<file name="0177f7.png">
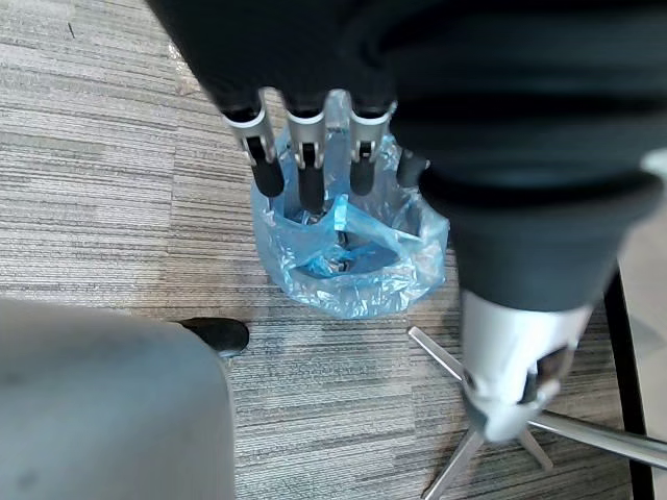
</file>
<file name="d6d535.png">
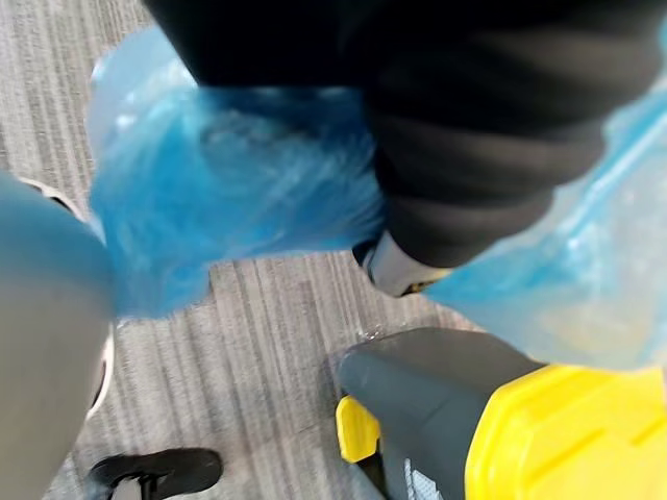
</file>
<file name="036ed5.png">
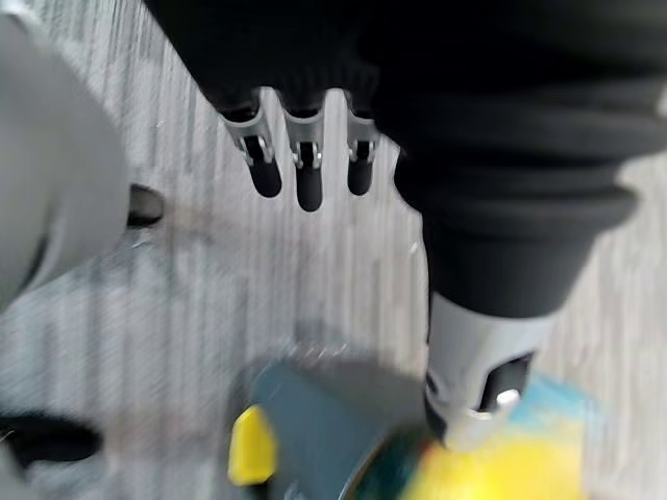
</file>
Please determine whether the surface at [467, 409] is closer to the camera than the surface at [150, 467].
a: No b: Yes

b: Yes

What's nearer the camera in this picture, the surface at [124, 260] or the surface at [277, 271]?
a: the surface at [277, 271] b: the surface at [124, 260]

b: the surface at [124, 260]

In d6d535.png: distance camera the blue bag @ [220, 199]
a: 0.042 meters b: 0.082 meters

b: 0.082 meters

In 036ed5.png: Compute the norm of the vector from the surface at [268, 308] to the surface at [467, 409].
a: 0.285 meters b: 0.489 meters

b: 0.489 meters

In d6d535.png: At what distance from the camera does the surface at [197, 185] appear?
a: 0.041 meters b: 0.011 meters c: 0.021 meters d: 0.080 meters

d: 0.080 meters

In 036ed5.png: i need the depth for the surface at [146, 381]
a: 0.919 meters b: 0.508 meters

b: 0.508 meters

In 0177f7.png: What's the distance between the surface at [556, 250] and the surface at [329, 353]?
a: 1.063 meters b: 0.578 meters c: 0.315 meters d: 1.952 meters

b: 0.578 meters

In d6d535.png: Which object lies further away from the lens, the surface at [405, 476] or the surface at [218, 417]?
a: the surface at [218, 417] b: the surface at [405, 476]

a: the surface at [218, 417]

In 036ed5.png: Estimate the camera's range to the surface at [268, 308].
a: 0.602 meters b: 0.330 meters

a: 0.602 meters

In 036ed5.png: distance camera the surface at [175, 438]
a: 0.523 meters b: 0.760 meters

a: 0.523 meters

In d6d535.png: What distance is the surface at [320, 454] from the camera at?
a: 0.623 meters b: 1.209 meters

a: 0.623 meters

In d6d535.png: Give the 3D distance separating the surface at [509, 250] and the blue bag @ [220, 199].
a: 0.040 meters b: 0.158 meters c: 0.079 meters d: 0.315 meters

c: 0.079 meters

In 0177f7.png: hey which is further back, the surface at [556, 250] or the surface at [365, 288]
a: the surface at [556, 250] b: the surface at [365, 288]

b: the surface at [365, 288]

